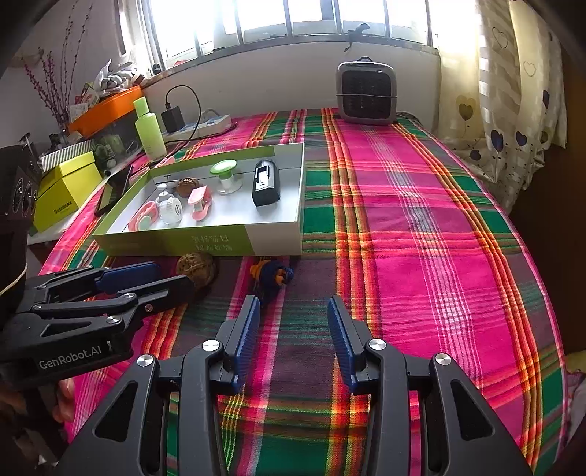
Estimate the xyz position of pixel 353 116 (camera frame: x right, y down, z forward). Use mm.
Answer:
(121, -250, 372)

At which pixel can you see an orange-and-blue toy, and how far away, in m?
[271,276], 0.152 m

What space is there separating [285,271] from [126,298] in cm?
10.3

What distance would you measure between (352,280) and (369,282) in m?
0.01

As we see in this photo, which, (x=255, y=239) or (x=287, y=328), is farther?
(x=255, y=239)

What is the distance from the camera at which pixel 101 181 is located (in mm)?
444

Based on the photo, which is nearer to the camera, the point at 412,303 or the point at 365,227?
the point at 412,303

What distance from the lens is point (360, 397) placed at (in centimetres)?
10.2

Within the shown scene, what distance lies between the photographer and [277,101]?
0.56 metres

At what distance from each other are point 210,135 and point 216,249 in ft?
1.30

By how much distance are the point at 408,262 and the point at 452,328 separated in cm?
6.2

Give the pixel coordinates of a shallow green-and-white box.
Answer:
(219,240)

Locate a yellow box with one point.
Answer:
[66, 190]

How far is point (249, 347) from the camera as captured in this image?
3.42 inches

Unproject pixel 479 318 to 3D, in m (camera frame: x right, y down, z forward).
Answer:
(0.136, 0.052, 0.114)

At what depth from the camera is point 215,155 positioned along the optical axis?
0.27 m

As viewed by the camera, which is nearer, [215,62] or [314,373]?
[314,373]

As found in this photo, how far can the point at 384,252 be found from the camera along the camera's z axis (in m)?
0.17

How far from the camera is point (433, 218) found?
186mm

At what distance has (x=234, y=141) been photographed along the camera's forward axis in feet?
1.27
